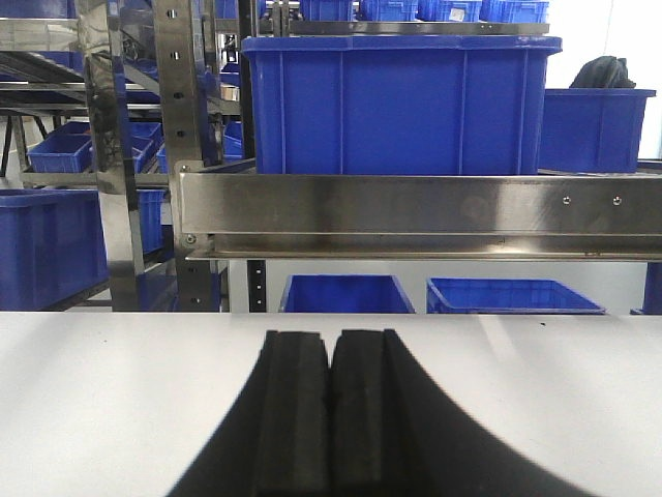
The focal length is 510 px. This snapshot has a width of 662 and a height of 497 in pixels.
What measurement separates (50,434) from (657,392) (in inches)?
21.65

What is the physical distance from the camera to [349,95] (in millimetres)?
579

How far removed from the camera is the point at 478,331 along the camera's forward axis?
60.1 centimetres

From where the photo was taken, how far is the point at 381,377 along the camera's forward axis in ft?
0.319

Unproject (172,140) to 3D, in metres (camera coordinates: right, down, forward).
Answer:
(-0.213, -0.125, 0.690)

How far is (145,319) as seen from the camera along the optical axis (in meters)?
0.623

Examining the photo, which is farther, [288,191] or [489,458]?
[288,191]

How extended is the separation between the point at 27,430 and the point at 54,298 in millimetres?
411

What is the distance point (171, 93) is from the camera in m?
0.673

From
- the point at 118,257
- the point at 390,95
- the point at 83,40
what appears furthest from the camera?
the point at 118,257

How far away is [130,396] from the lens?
48.2 cm

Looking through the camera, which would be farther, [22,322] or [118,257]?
[118,257]

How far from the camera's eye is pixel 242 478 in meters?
0.070

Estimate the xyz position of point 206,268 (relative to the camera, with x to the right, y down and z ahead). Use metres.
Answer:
(-0.183, 0.052, 0.756)

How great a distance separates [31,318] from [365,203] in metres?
0.428

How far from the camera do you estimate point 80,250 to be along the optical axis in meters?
0.872

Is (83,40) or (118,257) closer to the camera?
(83,40)

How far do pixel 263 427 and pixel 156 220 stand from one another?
1.400 m

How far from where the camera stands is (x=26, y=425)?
0.441m

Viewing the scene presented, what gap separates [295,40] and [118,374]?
392 mm

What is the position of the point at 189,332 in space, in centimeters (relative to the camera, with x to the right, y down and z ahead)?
(-16.3, 11.5, 59.4)

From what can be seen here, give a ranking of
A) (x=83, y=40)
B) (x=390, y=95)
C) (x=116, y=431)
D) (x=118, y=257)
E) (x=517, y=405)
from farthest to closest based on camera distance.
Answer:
(x=118, y=257) > (x=83, y=40) > (x=390, y=95) > (x=517, y=405) > (x=116, y=431)
